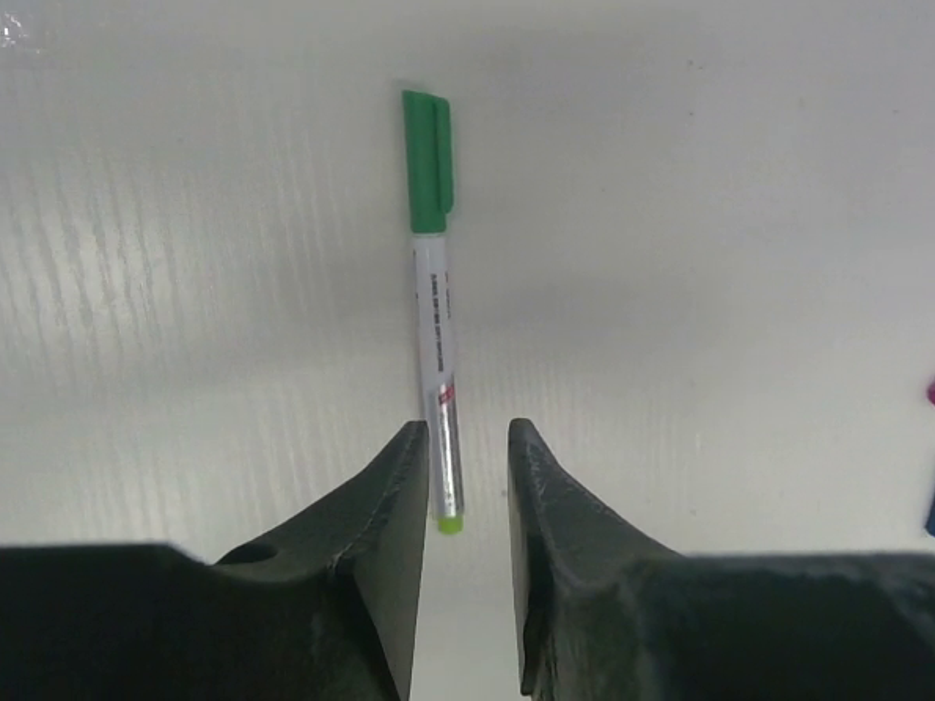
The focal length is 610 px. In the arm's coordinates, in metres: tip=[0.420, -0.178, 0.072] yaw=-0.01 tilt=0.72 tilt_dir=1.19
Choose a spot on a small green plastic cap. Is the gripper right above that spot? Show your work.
Small green plastic cap: pixel (451, 527)
Spot straight below the gripper: (425, 378)
Offset right in the picture ≈ 0.008 m
Offset up in the picture ≈ -0.054 m
Picture right, in the arm's axes = (cos(yaw), sin(yaw)) = (cos(-0.01), sin(-0.01)) = (1.000, -0.010)
Picture up, in the arm's axes = (-sin(yaw), cos(yaw)) = (0.010, 1.000)
Move = offset right · picture right + offset up · picture up = 0.008 · (1.000, -0.010) + (-0.054) · (0.010, 1.000) = (0.007, -0.054) m
Target = tip + move = (0.420, -0.178) + (0.007, -0.054) = (0.427, -0.232) m
Distance to move = √(0.007² + (-0.054)²) = 0.054 m
Lined up (within 0.02 m)? 0.054 ≥ 0.02, so no
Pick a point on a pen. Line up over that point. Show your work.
Pen: pixel (426, 112)
Spot straight below the gripper: (425, 378)
Offset right in the picture ≈ -0.001 m
Offset up in the picture ≈ 0.081 m
Picture right, in the arm's axes = (cos(yaw), sin(yaw)) = (cos(-0.01), sin(-0.01)) = (1.000, -0.010)
Picture up, in the arm's axes = (-sin(yaw), cos(yaw)) = (0.010, 1.000)
Move = offset right · picture right + offset up · picture up = -0.001 · (1.000, -0.010) + 0.081 · (0.010, 1.000) = (0.000, 0.081) m
Target = tip + move = (0.420, -0.178) + (0.000, 0.081) = (0.420, -0.097) m
Distance to move = √(0.000² + 0.081²) = 0.081 m
Lined up already (within 0.02 m)? 0.081 ≥ 0.02, so no
